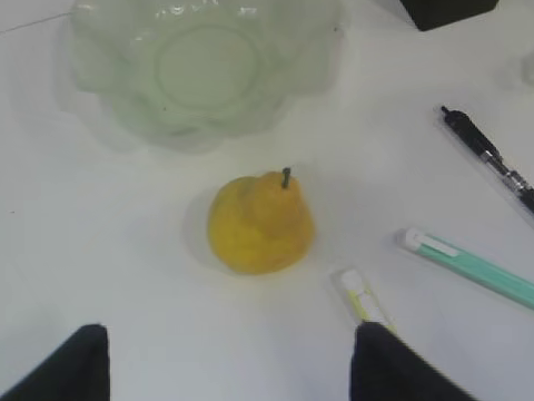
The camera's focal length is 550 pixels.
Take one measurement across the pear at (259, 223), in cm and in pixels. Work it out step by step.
Physical size ≈ 6.9 cm
Edge pixels: (250, 176), (269, 271)
Size in pixels = √((269 - 250)² + (271 - 176)²) = 97 px
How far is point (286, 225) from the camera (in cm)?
35.5
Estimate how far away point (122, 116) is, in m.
0.47
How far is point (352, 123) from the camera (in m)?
0.46
